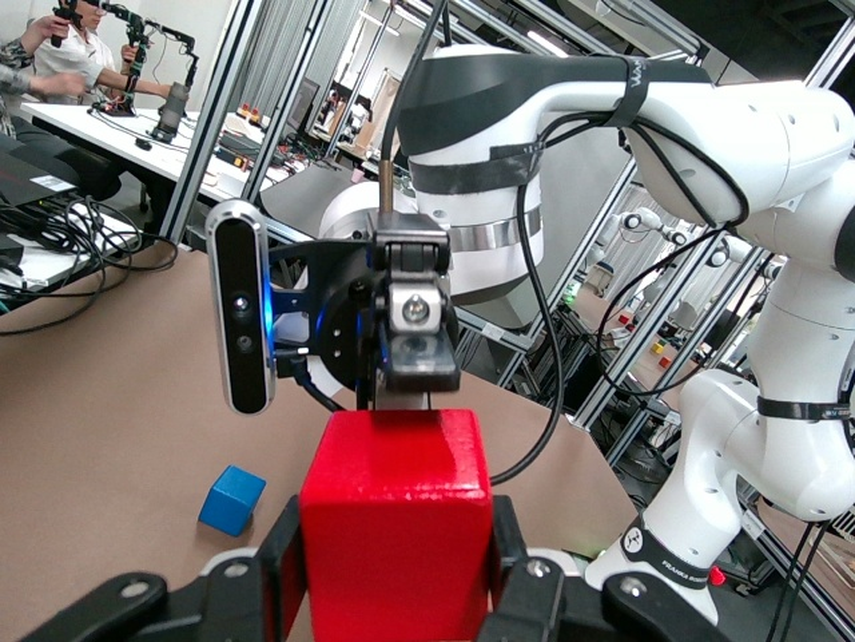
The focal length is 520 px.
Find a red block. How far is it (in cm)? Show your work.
Location: (396, 500)
Endpoints: (301, 526), (490, 526)
Size in pixels = 490 − 301 = 189 px
True size ≈ 4.9 cm
Depth = focal length × true size ÷ size in pixels = 520 × 4.9 ÷ 189 = 13.5 cm
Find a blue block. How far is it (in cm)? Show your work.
Location: (233, 495)
Endpoints: (210, 489), (251, 510)
Size in pixels = √((251 − 210)² + (510 − 489)²) = 46 px
True size ≈ 5.2 cm
Depth = focal length × true size ÷ size in pixels = 520 × 5.2 ÷ 46 = 58.8 cm
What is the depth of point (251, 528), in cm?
61.1
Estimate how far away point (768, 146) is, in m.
0.402
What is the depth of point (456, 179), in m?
0.380
